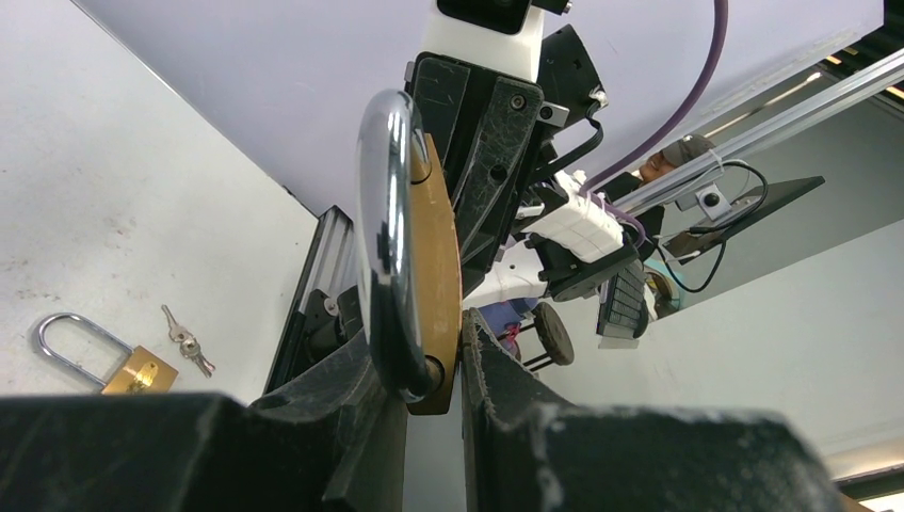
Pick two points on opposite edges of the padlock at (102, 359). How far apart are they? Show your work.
True span ~ 4.4 cm
Endpoints: (91, 380), (115, 336)
Apparent span = sqrt((115 - 91)**2 + (380 - 336)**2) = 50 px
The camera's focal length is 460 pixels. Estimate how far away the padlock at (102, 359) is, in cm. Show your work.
Depth = focal length * true span / apparent span = 460 * 4.4 / 50 = 40.5 cm
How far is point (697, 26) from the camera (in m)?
0.710
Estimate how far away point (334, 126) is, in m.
0.749
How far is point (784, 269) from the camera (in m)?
2.530
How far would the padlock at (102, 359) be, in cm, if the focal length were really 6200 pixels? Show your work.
Depth = focal length * true span / apparent span = 6200 * 4.4 / 50 = 545.6 cm
